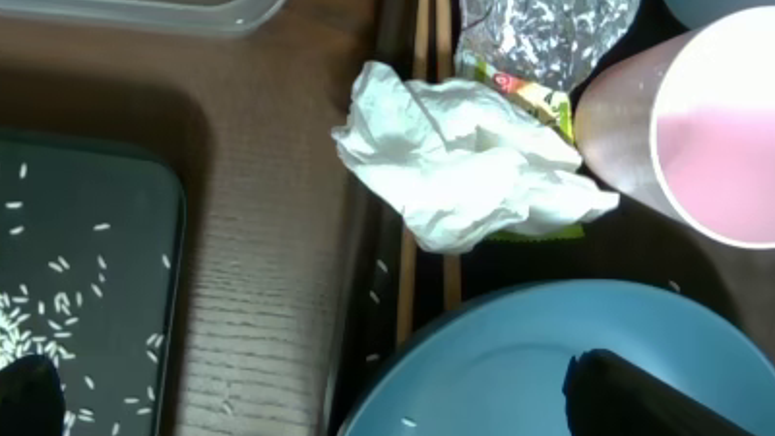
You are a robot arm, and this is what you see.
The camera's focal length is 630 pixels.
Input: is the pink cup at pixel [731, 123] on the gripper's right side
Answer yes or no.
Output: Yes.
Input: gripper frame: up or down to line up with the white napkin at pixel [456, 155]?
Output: Down.
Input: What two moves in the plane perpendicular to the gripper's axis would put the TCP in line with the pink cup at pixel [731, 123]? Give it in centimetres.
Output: Right 16.2 centimetres, down 2.1 centimetres.
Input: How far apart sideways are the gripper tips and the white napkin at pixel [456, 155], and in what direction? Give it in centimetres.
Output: Right 5.5 centimetres.
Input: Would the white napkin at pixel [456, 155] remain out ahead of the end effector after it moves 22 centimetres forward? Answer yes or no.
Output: No.
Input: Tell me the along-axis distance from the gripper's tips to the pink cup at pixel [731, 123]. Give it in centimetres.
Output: 15.6 centimetres.
